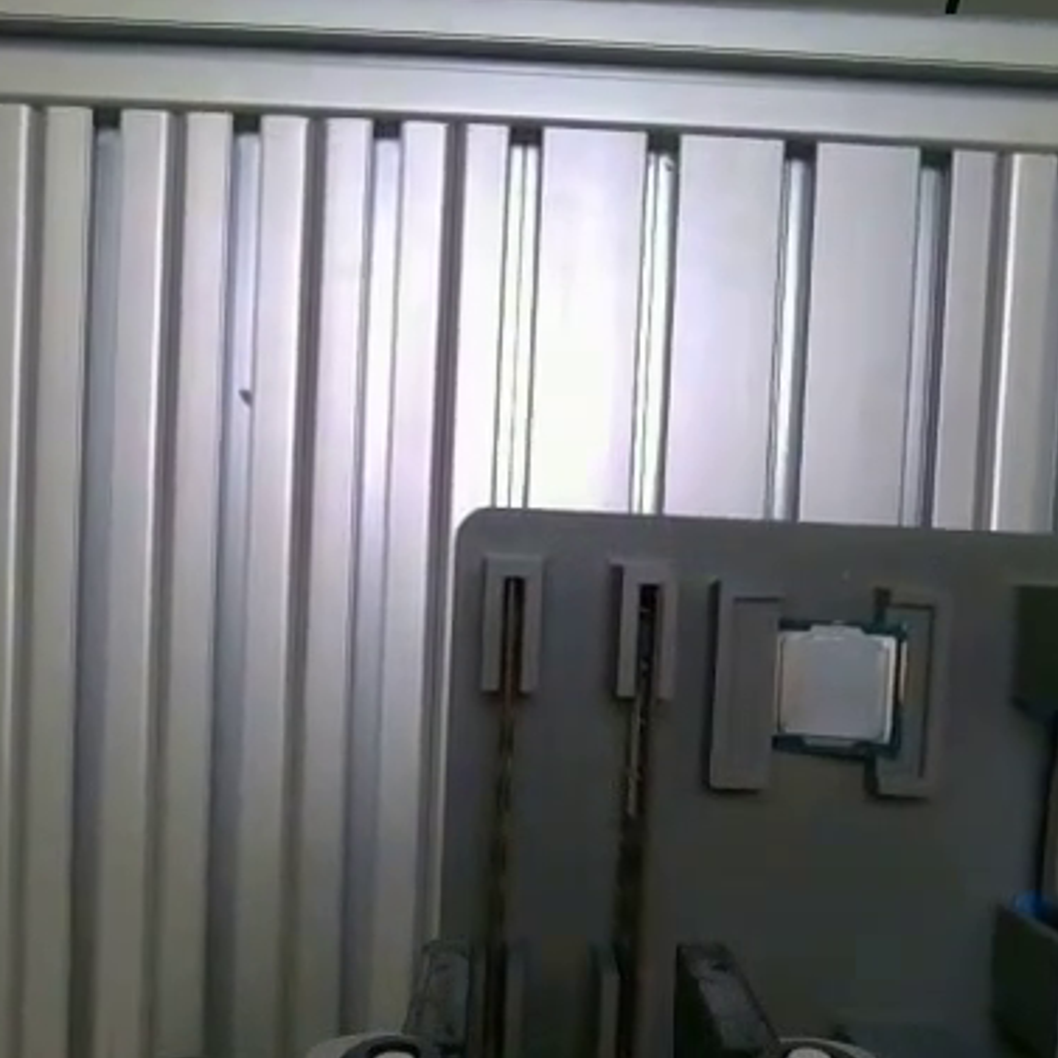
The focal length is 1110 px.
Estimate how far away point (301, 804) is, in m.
0.321
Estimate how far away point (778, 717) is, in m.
0.308
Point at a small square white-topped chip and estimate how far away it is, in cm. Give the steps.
Location: (837, 669)
Opposite edges: (778, 686), (899, 686)
Size in pixels = 899 − 778 = 121 px
Actual size ≈ 3.2 cm
Distance from the camera = focal length × actual size ÷ size in pixels = 1110 × 3.2 ÷ 121 = 29.4 cm
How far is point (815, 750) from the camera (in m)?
0.311
